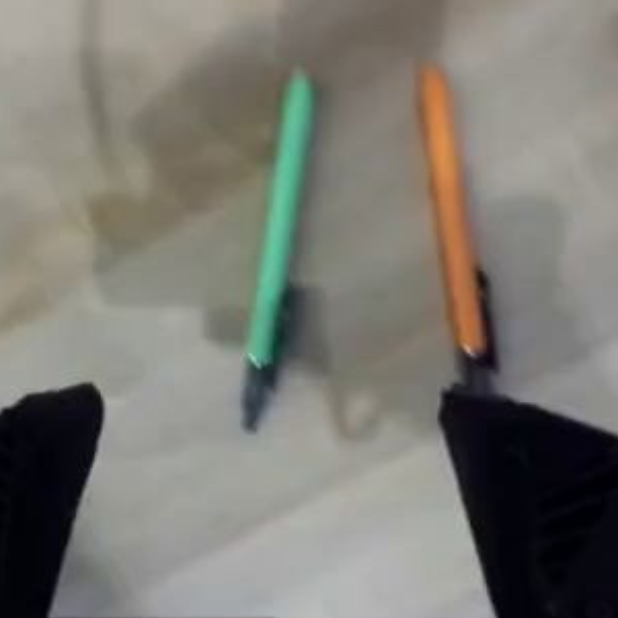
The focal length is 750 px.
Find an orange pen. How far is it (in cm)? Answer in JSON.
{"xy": [469, 313], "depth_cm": 30.9}
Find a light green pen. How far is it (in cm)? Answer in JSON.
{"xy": [272, 306], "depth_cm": 30.9}
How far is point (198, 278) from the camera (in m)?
0.314
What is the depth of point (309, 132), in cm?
29.4
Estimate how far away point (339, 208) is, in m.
0.304
